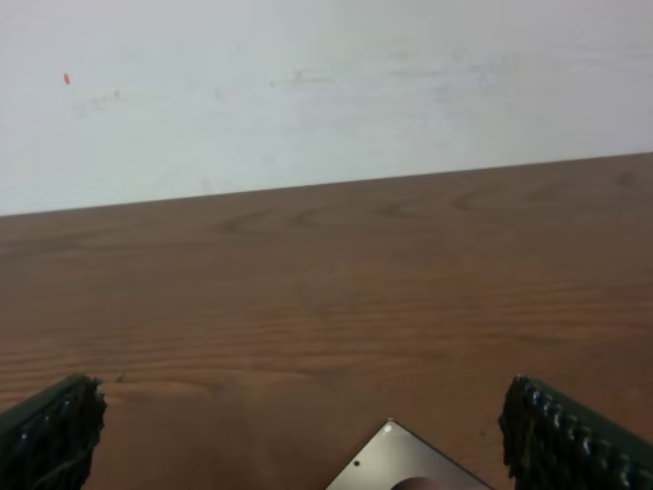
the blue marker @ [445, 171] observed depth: not found
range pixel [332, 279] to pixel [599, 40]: 509 millimetres
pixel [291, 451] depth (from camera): 270 millimetres
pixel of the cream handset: cream handset not visible
